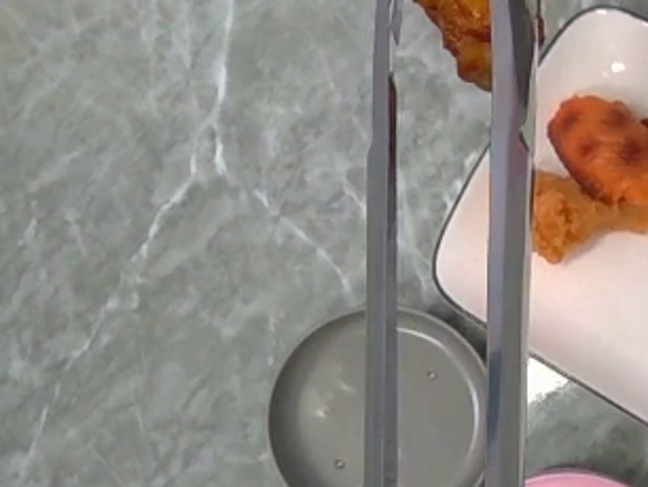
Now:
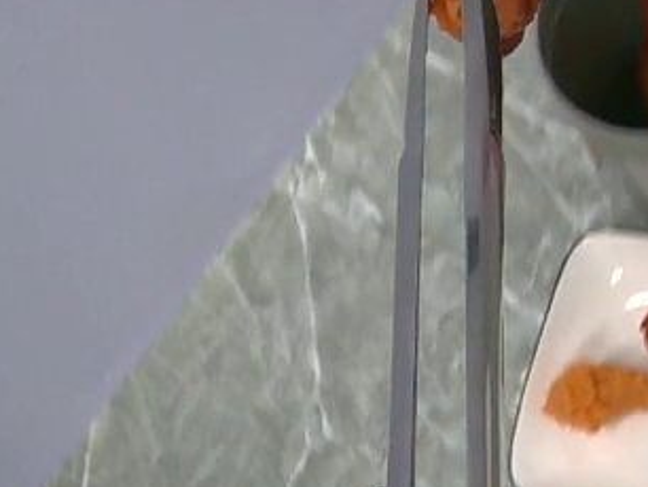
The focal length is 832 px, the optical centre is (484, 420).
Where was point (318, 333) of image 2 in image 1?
[232, 41]
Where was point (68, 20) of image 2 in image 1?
out of view
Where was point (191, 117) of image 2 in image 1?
out of view
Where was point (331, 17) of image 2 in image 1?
out of view
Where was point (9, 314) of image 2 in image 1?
out of view
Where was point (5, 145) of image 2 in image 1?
out of view
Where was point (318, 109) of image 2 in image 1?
out of view
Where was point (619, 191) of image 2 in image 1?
out of view
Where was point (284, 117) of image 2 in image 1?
out of view
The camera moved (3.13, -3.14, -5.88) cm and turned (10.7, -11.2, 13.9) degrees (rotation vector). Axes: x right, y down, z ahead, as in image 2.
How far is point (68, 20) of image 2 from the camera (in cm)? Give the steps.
In image 1: out of view, so can't triangulate
Estimated depth ≈ 40.6 cm
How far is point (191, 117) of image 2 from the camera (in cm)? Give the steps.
In image 1: out of view, so can't triangulate
Estimated depth ≈ 49.3 cm
